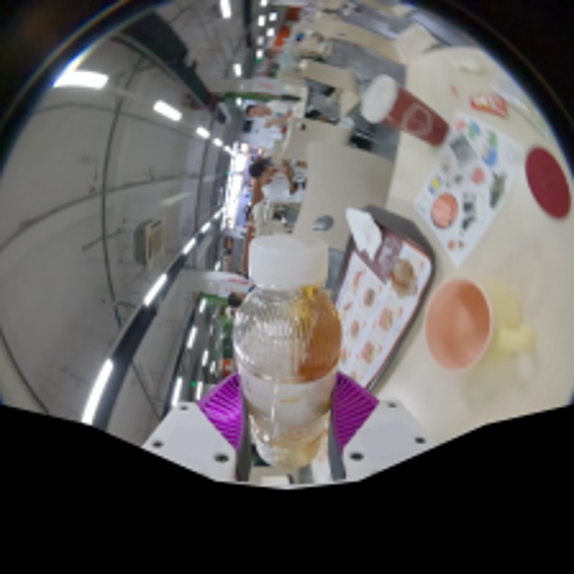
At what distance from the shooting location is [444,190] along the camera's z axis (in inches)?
9.88

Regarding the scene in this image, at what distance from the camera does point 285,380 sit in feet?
0.301

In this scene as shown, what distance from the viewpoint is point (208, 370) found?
6.751m

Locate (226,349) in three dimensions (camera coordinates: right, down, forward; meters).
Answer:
(-2.081, 2.180, 7.307)

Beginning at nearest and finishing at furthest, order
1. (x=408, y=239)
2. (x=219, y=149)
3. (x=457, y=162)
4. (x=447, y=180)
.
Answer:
(x=457, y=162) < (x=447, y=180) < (x=408, y=239) < (x=219, y=149)

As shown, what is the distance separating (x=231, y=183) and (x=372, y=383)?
26.096 ft

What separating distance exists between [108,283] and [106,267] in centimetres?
30.9

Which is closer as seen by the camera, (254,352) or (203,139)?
(254,352)

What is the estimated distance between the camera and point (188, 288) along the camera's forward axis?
7258 mm

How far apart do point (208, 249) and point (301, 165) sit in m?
6.534

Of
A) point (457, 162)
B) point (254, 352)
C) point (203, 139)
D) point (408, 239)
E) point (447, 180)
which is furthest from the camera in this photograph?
point (203, 139)

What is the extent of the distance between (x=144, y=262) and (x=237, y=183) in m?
4.571

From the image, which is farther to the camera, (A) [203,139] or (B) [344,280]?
(A) [203,139]

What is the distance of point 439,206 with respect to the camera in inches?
10.46

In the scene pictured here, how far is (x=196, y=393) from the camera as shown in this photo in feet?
20.204

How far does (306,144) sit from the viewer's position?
4.533 ft

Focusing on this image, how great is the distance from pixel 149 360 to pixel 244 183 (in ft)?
20.382

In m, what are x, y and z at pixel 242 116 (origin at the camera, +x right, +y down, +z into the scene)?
(-1.516, -5.690, 5.778)

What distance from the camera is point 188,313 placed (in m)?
7.274

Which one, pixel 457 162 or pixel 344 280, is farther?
pixel 344 280

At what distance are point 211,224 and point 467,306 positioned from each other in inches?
325.37

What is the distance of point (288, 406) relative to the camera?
0.099 meters

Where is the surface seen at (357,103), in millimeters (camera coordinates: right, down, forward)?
(535, -1394, 1204)
